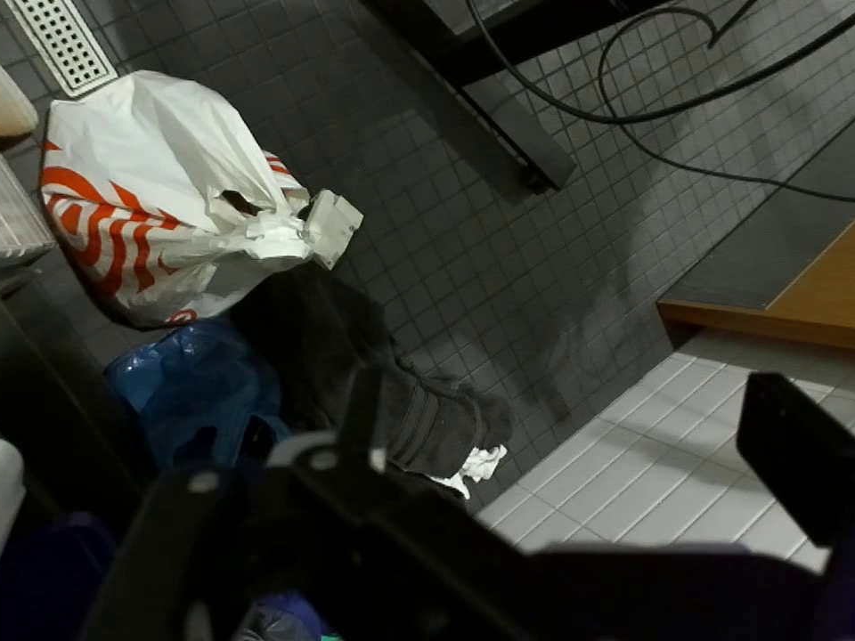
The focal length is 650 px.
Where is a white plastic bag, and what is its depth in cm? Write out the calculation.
Location: (172, 201)
Edge pixels: (101, 293), (243, 123)
Size in pixels = √((243 - 101)² + (293 - 123)²) = 222 px
Real size ≈ 29.4 cm
Depth = focal length × real size / size in pixels = 650 × 29.4 / 222 = 86.1 cm
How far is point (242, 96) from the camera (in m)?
1.02
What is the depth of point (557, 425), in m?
1.45
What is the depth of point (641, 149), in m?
1.44
